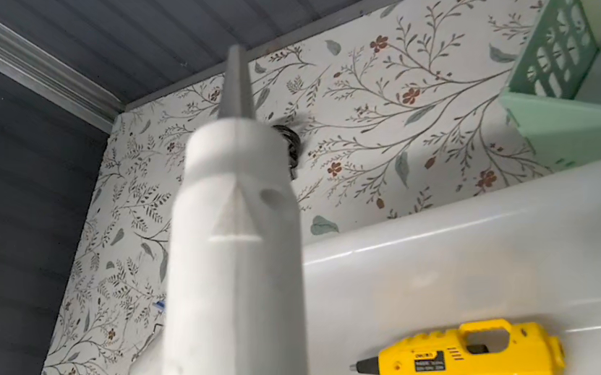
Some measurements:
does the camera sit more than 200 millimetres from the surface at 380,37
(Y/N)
Y.
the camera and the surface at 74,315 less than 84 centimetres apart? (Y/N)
Y.
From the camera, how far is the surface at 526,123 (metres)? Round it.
0.32 metres.
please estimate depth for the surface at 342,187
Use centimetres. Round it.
47 centimetres.
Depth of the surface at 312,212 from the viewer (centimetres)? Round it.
48 centimetres.
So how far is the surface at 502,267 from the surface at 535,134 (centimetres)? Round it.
10 centimetres.
